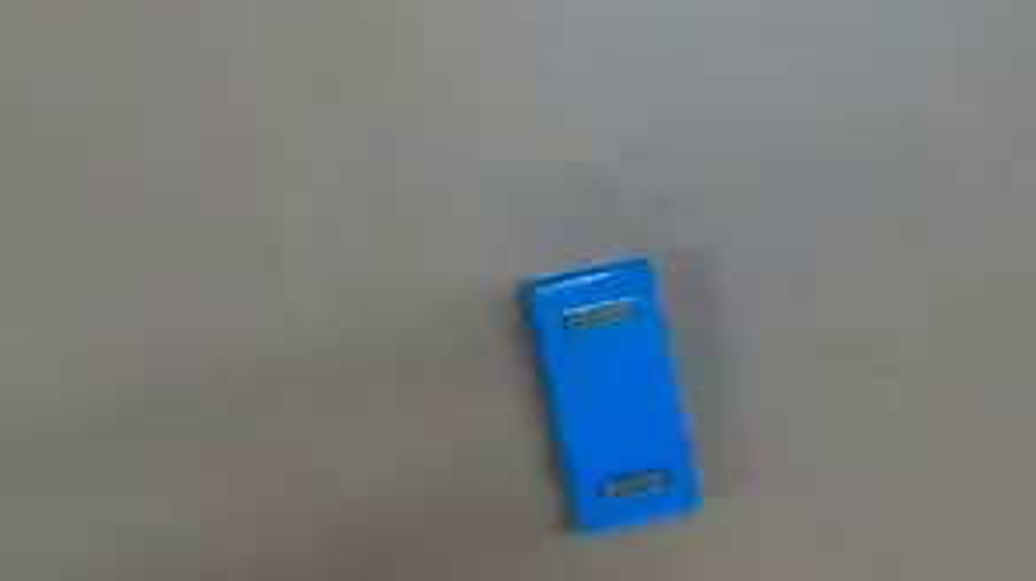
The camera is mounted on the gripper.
The longest visible dimension of the eraser is 11.0 cm.
For the eraser, the width is 5.7 cm.
